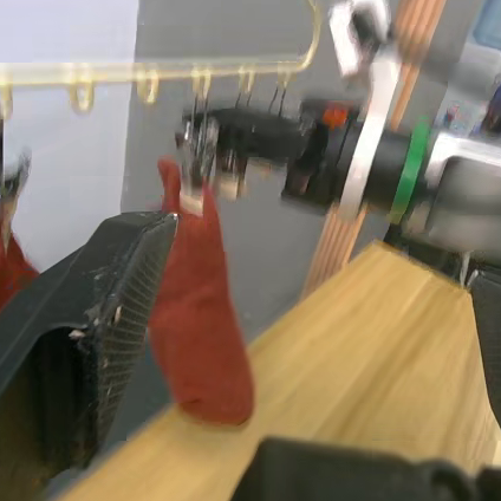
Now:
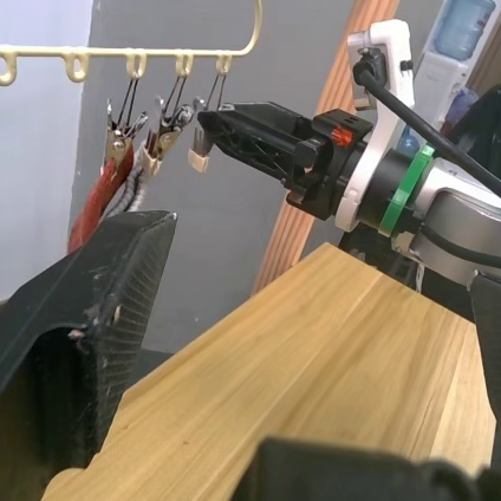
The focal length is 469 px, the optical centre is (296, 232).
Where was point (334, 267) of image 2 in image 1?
[384, 267]
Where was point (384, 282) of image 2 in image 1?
[435, 281]
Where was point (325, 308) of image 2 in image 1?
[377, 310]
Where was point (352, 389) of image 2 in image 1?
[409, 390]
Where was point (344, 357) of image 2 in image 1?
[399, 358]
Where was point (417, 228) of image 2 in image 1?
moved
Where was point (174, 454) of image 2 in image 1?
[238, 455]
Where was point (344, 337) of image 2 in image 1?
[398, 338]
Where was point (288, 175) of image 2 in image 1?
moved
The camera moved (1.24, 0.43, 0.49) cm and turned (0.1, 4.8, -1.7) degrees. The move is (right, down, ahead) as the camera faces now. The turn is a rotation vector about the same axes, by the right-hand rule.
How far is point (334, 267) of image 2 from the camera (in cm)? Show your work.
Match in image 1: (384, 267)
Lens distortion: small
With the camera's turn undone = (384, 267) rotated by (-0.1, -4.8, 1.7) degrees = (343, 269)
Parallax in x = 343 - 334 = 9 px, too small to triangulate
Depth: about 62.7 cm
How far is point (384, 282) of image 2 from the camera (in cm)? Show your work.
Match in image 1: (435, 281)
Lens distortion: small
With the camera's turn undone = (435, 281) rotated by (-0.1, -4.8, 1.7) degrees = (392, 284)
Parallax in x = 392 - 384 = 8 px, too small to triangulate
Depth: about 60.3 cm
